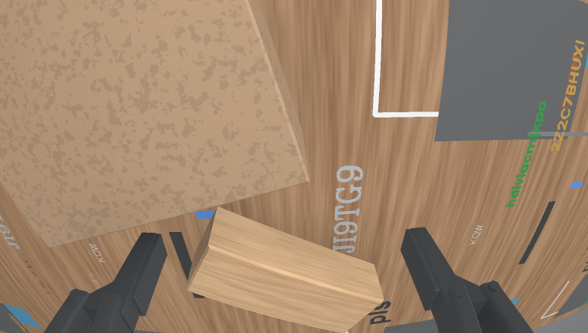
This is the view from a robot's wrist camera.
From this vantage point, how far off is the block at column 282, row 275 (mm)? Leave out the unit. -> 143
depth from camera for the box at column 128, row 105
Answer in mm. Leave out the unit. -> 86
If you measured straight from the box at column 128, row 105 to the block at column 282, row 275 with a ruler, what would you get (mm)? Leave out the unit. -> 100
Could you estimate how far the point at column 200, row 257 is from the camera (mm)? Leave out the unit. -> 140
How far does the point at column 12, row 251 lie from the point of view of this shot (mm)? Leave out the unit. -> 177
Work out which of the point at column 511, row 57 and the point at column 102, row 269 is closer to the camera. -> point at column 511, row 57
From this vantage point, how far off is the point at column 232, row 273 (mm)? Leave out the unit. -> 141
How far into the scene is the point at column 196, row 310, counting from the camera (mm)? Leave out the unit. -> 206
